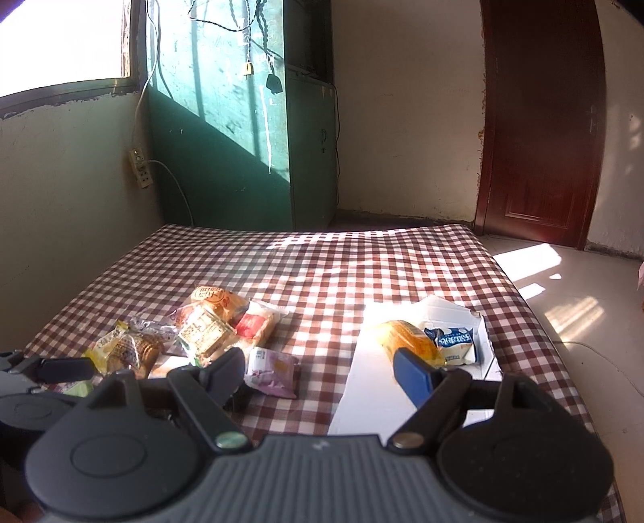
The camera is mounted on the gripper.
- the surface at 407,116 ↔ the purple packet located at 273,369 distance: 1.57 meters.
- the green cabinet located at 241,141 ↔ the brown door located at 539,120 distance: 1.63 meters.
- the blue-white packet located at 455,342 ↔ the surface at 564,196 distance: 1.85 meters.
